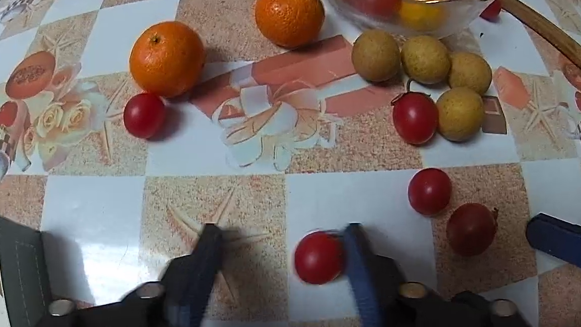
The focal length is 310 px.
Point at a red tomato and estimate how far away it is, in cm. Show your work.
Location: (319, 260)
Endpoints: (294, 262), (343, 253)
Apparent size = √((343 - 294)² + (262 - 253)²) = 50 px
Actual size ≈ 1.8 cm
Distance from the camera = focal length × actual size / apparent size = 310 × 1.8 / 50 = 11.2 cm
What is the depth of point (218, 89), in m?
0.155
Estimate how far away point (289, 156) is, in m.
0.140
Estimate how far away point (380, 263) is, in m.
0.091
